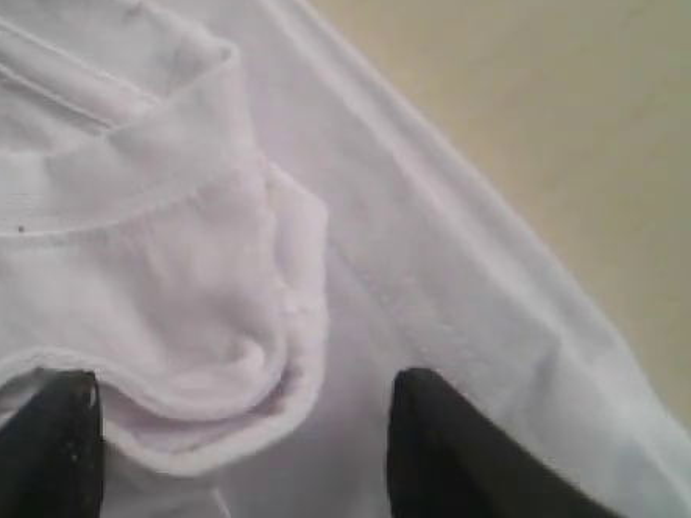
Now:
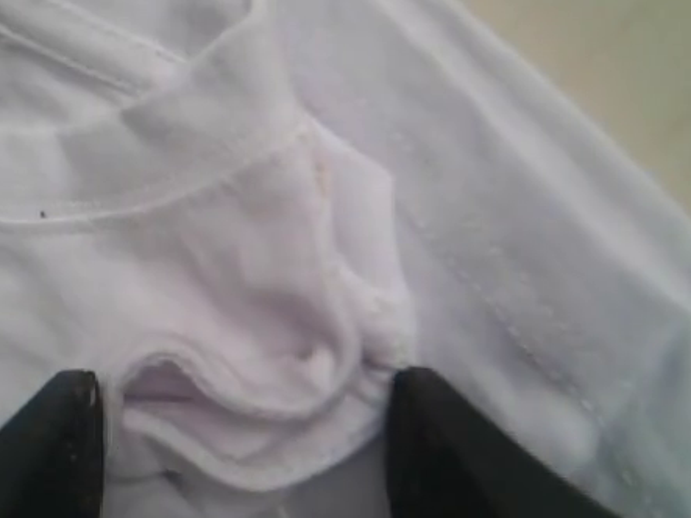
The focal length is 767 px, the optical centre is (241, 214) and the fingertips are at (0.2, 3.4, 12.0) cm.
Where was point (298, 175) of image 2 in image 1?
[252, 190]
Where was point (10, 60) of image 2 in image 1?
[6, 97]
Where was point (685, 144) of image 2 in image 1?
[554, 198]
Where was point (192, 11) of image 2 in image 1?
[175, 61]
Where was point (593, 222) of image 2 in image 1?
[486, 257]
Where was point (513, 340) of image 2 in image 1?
[421, 355]
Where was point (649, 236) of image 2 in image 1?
[528, 270]
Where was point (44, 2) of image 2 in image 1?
[46, 50]
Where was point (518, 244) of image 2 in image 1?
[427, 274]
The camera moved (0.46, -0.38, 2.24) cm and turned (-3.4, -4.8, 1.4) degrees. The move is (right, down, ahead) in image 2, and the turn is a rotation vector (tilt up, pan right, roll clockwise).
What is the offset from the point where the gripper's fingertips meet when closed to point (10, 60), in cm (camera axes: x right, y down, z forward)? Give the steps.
Match in image 1: (6, 97)
Lens distortion: small
Without the rotation = (6, 97) rotated by (3.4, 4.8, -1.4) degrees = (69, 58)
Parallax in x = 69 - 10 = 59 px
Pixels from centre = 69 - 241 = -172 px
Depth = (focal length * move right - pixels from centre * move ahead) / parallax = (767 * 0.46 - (-172) * 2.24) / 59 = (352.82 - (-385.28)) / 59 = 738.1 / 59 = 12.5 cm
Right of the camera = (x - centre x) * depth / focal length = (10 - 241) * 12.5 / 767 = -3.8 cm
Down from the camera = (y - centre y) * depth / focal length = (60 - 214) * 12.5 / 767 = -2.5 cm
From the fingertips = (right, down, depth) - fingertips = (-3.8, -2.5, 12.5) - (0.2, 3.4, 12.0) = (-4.0, -5.9, 0.5) cm
Between the fingers? no
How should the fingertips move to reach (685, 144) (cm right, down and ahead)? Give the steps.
Match in image 1: (554, 198)
Lens distortion: small
Without the rotation = (554, 198) rotated by (3.4, 4.8, -1.4) degrees = (632, 142)
Parallax in x = 632 - 685 = -53 px
Pixels from centre = 632 - 241 = 391 px
Depth = (focal length * move right - pixels from centre * move ahead) / parallax = (767 * 0.46 - 391 * 2.24) / (-53) = (352.82 - 875.84) / (-53) = -523.02 / (-53) = 9.9 cm
Right of the camera = (x - centre x) * depth / focal length = (685 - 241) * 9.9 / 767 = 5.7 cm
Down from the camera = (y - centre y) * depth / focal length = (144 - 214) * 9.9 / 767 = -0.9 cm
From the fingertips = (right, down, depth) - fingertips = (5.7, -0.9, 9.9) - (0.2, 3.4, 12.0) = (5.5, -4.3, -2.1) cm
Between the fingers? no
